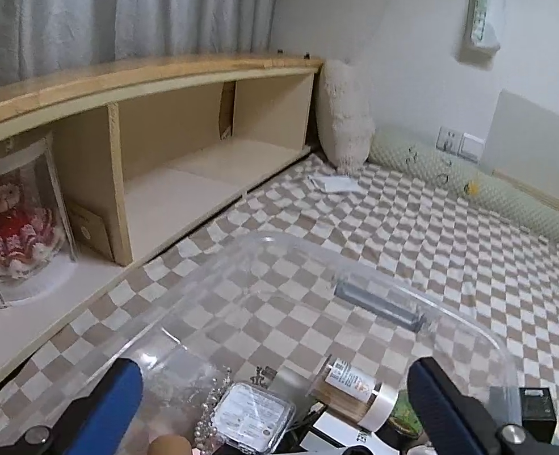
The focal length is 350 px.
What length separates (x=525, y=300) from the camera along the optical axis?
64.4cm

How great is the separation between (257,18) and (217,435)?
1.261 metres

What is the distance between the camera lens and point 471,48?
0.966 metres

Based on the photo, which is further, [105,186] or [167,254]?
[167,254]

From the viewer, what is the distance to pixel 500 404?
0.201 meters

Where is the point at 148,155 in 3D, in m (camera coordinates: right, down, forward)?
(-0.320, -0.184, 0.810)

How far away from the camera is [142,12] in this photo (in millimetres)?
677

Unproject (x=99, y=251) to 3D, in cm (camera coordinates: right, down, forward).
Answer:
(-28.7, 3.4, 50.5)

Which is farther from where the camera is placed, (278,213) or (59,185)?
(278,213)

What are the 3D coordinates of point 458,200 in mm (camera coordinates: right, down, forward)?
(586, -99, 1039)

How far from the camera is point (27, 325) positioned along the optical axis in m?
0.364

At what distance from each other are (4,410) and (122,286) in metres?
0.260

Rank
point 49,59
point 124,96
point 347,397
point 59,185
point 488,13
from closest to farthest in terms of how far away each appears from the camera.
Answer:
point 347,397
point 124,96
point 59,185
point 49,59
point 488,13

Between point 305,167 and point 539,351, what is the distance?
2.542 ft

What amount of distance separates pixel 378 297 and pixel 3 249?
0.489m

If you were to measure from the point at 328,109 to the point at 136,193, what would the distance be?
0.583 meters

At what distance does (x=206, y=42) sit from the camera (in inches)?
36.59

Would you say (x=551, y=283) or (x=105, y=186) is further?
(x=551, y=283)

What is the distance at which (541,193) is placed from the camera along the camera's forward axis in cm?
103.4

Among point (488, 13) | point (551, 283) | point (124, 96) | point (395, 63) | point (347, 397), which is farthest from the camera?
point (395, 63)

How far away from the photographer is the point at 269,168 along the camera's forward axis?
2.990 feet

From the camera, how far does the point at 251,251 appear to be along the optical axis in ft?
0.986

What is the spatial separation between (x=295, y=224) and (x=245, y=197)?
0.450ft
